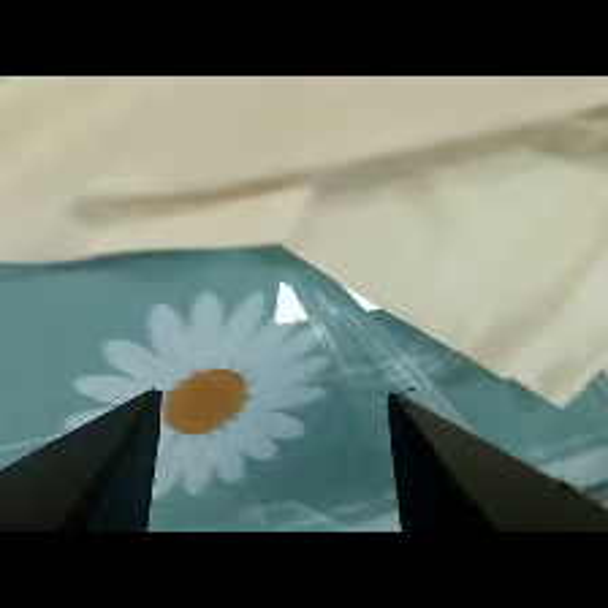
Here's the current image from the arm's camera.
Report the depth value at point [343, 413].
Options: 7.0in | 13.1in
13.1in
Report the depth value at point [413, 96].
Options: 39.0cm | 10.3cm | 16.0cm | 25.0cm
25.0cm
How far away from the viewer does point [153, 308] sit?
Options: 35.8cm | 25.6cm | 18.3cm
25.6cm
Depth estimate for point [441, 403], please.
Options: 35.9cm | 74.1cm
35.9cm
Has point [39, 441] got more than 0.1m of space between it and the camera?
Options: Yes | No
Yes
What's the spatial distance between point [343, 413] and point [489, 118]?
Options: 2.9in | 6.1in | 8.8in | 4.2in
6.1in
